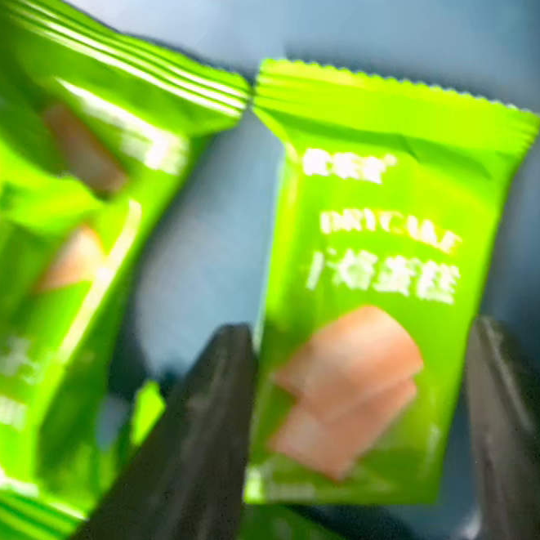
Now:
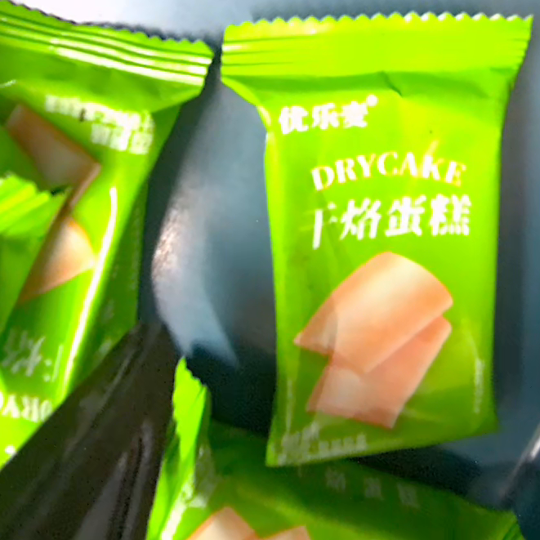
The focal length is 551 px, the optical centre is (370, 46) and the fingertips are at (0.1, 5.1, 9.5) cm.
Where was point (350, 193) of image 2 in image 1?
[351, 242]
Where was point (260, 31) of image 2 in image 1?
[296, 70]
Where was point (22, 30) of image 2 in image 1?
[68, 29]
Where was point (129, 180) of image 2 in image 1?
[153, 196]
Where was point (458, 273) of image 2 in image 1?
[433, 339]
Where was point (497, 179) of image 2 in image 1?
[487, 257]
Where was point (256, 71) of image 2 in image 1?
[289, 108]
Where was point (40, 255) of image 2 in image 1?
[54, 255]
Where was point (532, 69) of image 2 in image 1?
[529, 161]
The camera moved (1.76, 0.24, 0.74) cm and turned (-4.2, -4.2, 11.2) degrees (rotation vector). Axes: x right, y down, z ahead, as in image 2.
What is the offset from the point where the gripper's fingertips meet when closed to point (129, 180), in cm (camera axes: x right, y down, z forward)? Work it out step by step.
Same point in image 1: (153, 196)
Lens distortion: small
Without the rotation = (153, 196) rotated by (4.2, 4.2, -11.2) degrees = (229, 184)
Shift in x = 229 − 129 = 100 px
Pixels from centre = 229 − 370 = -141 px
Depth = (focal length × move right − pixels from centre × move ahead) ÷ shift = (551 × 1.76 − (-141) × 0.74) ÷ 100 = (969.76 − (-104.34)) ÷ 100 = 1074.1 ÷ 100 = 10.7 cm
Right of the camera ≈ -4.7 cm
Down from the camera ≈ 2.4 cm
From the fingertips = (right, down, depth) − fingertips = (-4.7, 2.4, 10.7) − (0.1, 5.1, 9.5) = (-4.8, -2.7, 1.2) cm
Between the fingers? no
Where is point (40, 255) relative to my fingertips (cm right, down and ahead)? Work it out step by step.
Same point in image 1: (54, 255)
Lens distortion: small
Without the rotation = (54, 255) rotated by (4.2, 4.2, -11.2) degrees = (152, 253)
Shift in x = 152 − 40 = 112 px
Pixels from centre = 152 − 370 = -218 px
Depth = (focal length × move right − pixels from centre × move ahead) ÷ shift = (551 × 1.76 − (-218) × 0.74) ÷ 112 = (969.76 − (-161.32)) ÷ 112 = 1131.08 ÷ 112 = 10.1 cm
Right of the camera ≈ -6.0 cm
Down from the camera ≈ 3.6 cm
From the fingertips = (right, down, depth) − fingertips = (-6.0, 3.6, 10.1) − (0.1, 5.1, 9.5) = (-6.1, -1.5, 0.6) cm
Between the fingers? no
